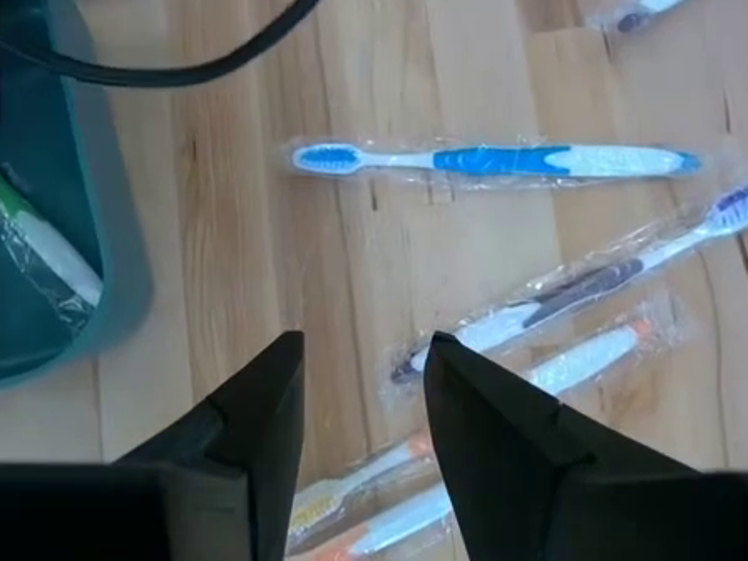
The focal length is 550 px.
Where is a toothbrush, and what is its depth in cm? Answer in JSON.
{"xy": [332, 158], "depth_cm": 24.7}
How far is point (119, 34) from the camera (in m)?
0.277
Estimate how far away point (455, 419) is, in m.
0.087
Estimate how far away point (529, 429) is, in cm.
6.7
